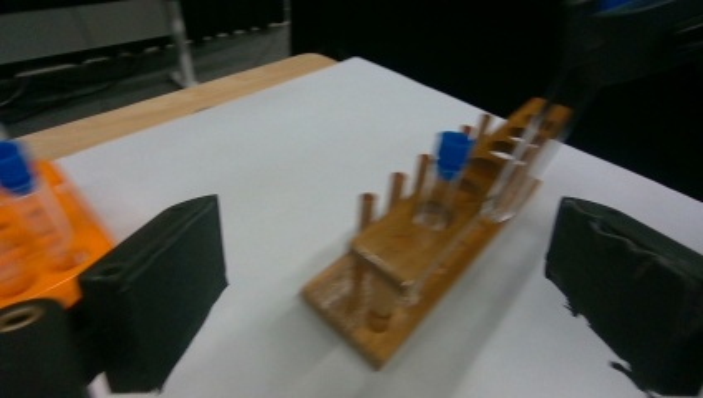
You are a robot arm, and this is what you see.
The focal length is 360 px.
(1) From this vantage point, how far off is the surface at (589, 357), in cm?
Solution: Depth: 22.7 cm.
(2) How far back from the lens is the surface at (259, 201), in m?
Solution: That's 0.305 m.
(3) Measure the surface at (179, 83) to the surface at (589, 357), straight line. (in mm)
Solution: Estimated: 1894 mm.
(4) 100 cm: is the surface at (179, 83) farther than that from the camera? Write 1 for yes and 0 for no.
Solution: 1
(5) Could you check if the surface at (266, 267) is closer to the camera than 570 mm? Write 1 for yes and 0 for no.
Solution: 1
